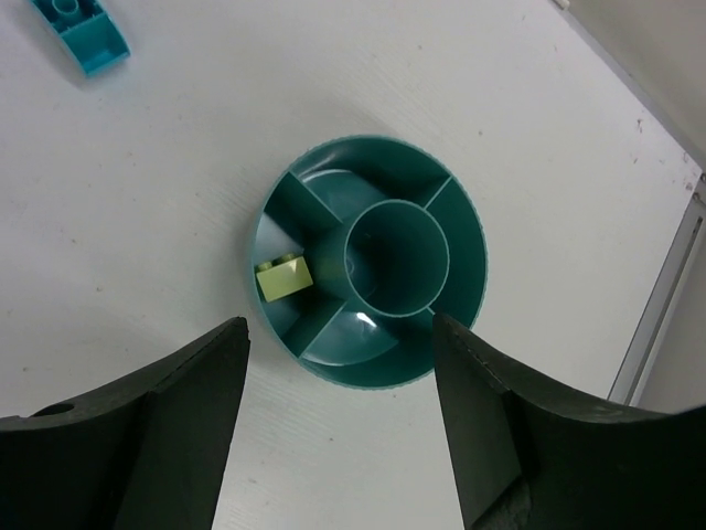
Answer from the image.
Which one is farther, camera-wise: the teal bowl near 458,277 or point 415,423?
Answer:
point 415,423
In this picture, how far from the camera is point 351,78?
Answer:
35.4 cm
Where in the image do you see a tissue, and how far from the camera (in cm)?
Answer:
I can't answer that: there isn't a tissue in the photo.
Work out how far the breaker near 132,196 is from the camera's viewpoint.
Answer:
I don't see any breaker in this image.
